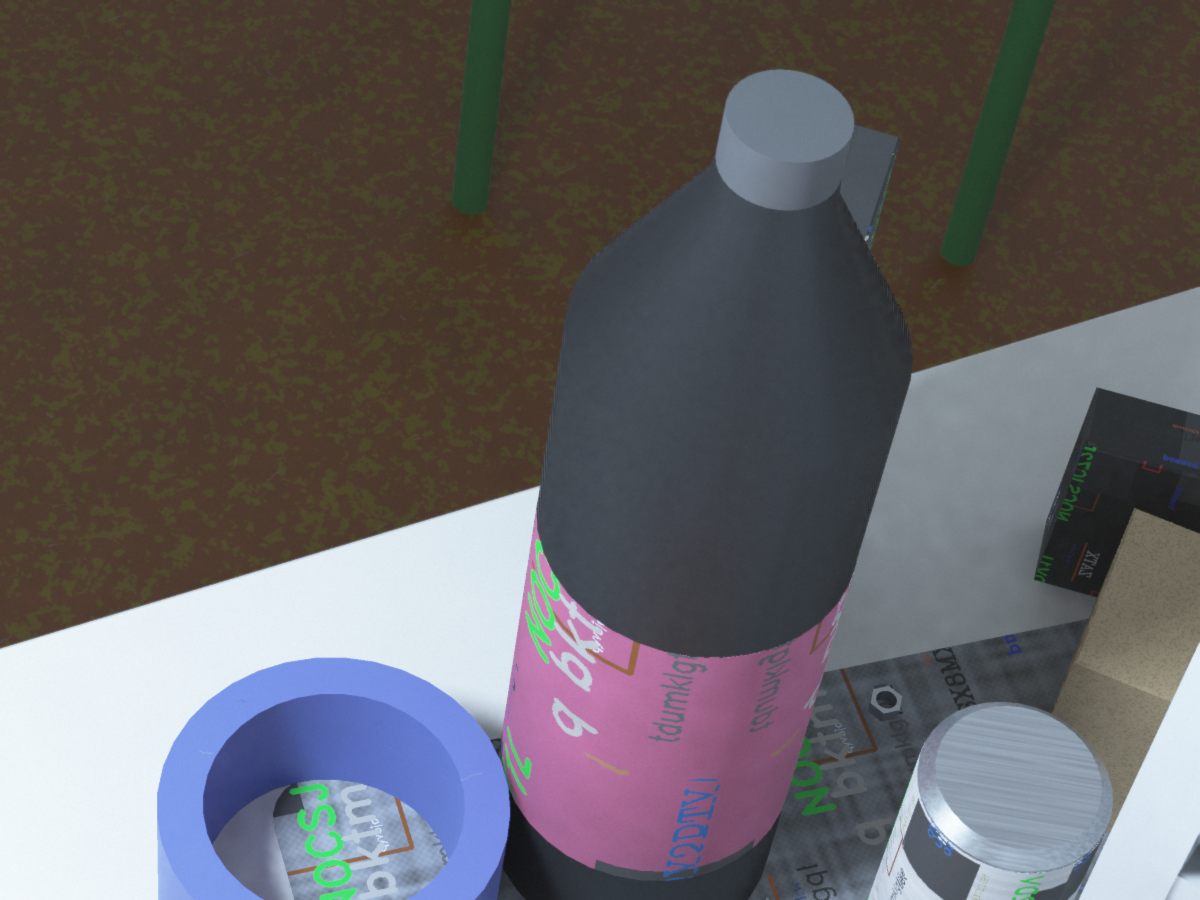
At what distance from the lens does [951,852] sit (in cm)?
77.4

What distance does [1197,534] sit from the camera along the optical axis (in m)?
0.92

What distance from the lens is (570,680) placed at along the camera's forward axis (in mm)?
800

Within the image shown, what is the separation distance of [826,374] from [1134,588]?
0.761 ft

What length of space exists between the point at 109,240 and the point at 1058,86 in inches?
30.89

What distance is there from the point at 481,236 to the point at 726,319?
1545 millimetres

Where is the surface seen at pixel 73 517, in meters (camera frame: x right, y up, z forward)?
(-0.363, -0.047, 2.023)

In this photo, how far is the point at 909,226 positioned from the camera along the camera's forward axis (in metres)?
2.29

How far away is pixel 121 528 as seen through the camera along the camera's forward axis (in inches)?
79.59

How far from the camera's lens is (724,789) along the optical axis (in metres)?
0.82

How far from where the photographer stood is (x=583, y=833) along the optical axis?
847 mm

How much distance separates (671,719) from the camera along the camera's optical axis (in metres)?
0.79

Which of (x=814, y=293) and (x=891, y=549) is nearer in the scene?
(x=814, y=293)

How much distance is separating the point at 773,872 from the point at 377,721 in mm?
133

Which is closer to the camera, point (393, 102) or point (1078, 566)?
point (1078, 566)

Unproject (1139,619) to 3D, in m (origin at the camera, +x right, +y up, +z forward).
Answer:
(0.164, -0.052, 0.892)

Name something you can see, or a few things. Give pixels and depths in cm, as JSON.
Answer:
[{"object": "bottle", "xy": [700, 515], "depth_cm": 72.2}]

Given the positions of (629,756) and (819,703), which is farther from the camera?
(819,703)
